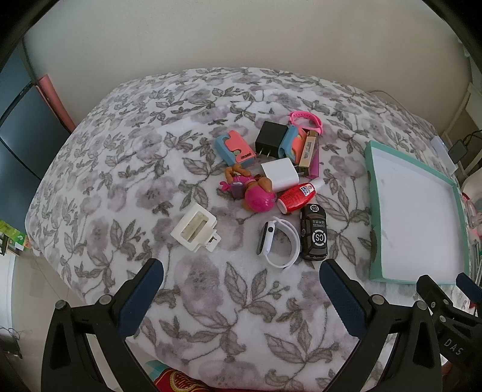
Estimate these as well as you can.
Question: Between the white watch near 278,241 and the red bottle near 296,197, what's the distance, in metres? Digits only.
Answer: 0.060

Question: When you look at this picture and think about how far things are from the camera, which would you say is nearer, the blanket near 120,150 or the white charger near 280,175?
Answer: white charger

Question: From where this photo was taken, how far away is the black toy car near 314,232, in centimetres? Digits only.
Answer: 20.0

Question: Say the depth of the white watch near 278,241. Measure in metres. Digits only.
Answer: 0.227

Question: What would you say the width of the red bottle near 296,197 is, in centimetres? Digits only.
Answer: 2.9

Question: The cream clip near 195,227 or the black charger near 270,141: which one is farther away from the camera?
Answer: black charger

